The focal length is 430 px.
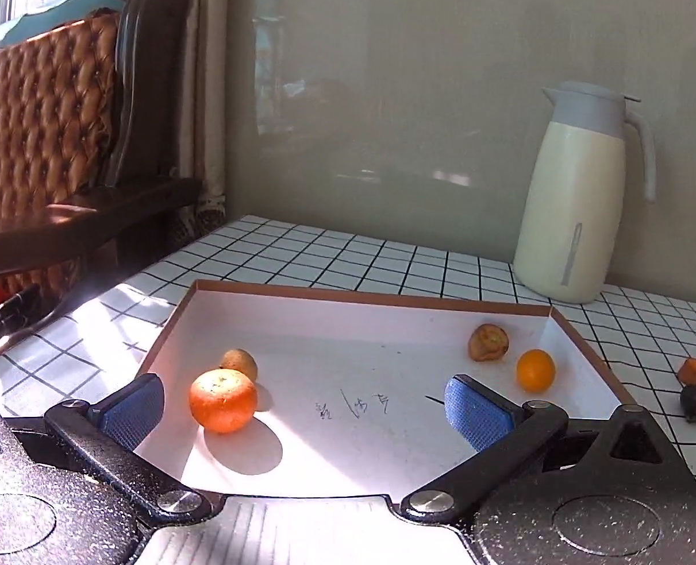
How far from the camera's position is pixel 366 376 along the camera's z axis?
32.8cm

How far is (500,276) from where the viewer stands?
1.825 feet

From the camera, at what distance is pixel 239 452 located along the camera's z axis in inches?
9.53

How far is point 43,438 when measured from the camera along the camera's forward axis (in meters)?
0.071

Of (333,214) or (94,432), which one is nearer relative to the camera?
(94,432)

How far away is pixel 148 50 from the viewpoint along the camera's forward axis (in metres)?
0.515

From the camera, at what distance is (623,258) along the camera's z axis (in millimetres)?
581

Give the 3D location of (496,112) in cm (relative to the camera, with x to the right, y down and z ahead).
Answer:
(22.1, -24.4, 56.9)

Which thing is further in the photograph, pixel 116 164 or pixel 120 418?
pixel 116 164

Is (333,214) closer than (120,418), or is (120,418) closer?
(120,418)

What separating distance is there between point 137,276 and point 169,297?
6.4 centimetres

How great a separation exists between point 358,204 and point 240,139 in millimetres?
230

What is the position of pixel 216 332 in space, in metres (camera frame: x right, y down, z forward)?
(-0.111, 0.043, 0.353)

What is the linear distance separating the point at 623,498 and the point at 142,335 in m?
0.367

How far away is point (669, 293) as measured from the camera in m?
0.572

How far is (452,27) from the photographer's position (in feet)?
1.765

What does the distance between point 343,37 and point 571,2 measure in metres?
0.359

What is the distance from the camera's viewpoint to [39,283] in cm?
55.6

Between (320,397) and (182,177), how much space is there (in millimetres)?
517

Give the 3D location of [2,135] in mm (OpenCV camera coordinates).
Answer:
(-625, -271, 565)

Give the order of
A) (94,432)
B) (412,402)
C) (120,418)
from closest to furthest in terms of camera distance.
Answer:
(94,432)
(120,418)
(412,402)

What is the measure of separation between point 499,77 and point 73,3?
0.746 meters

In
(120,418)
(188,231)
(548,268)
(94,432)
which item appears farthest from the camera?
(188,231)
